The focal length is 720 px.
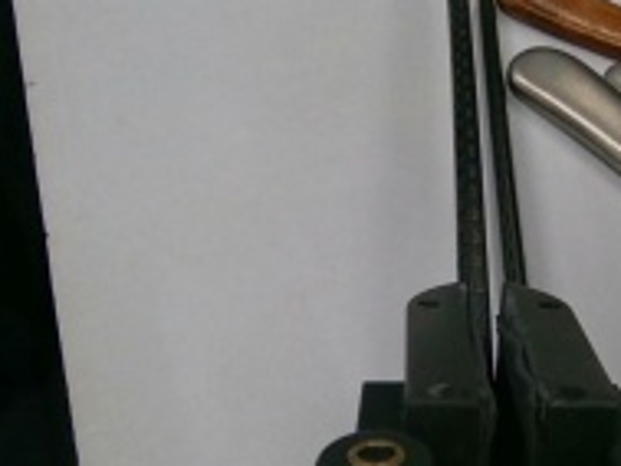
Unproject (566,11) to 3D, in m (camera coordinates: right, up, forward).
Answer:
(0.068, 0.059, 0.187)

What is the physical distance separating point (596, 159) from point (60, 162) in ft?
0.437

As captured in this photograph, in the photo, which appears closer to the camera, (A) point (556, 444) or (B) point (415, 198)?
(A) point (556, 444)

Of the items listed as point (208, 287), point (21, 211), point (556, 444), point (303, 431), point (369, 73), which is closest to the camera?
point (556, 444)

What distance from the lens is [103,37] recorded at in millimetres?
214

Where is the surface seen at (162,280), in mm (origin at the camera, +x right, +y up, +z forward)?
(-33, -11, 168)

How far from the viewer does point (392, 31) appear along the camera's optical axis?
0.200 meters

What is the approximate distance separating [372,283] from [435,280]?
0.046ft

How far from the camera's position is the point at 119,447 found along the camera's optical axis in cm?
14.8

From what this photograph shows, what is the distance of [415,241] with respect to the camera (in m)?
0.163

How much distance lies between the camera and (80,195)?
0.185 metres

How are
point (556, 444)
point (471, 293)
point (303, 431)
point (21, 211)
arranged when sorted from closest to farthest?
point (556, 444)
point (471, 293)
point (303, 431)
point (21, 211)

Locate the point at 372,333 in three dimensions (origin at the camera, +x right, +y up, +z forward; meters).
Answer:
(0.014, -0.022, 0.152)

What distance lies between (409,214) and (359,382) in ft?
0.140

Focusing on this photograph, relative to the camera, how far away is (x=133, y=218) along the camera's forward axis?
17.9cm

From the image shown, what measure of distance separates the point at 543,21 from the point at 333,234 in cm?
8.3

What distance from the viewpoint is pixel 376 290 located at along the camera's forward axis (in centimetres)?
15.8

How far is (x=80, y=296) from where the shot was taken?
0.169 metres

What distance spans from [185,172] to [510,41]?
0.304 feet

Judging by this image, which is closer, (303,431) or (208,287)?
(303,431)

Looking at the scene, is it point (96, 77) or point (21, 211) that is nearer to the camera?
point (96, 77)

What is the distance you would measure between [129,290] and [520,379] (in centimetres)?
10.9

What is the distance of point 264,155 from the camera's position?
0.600 feet
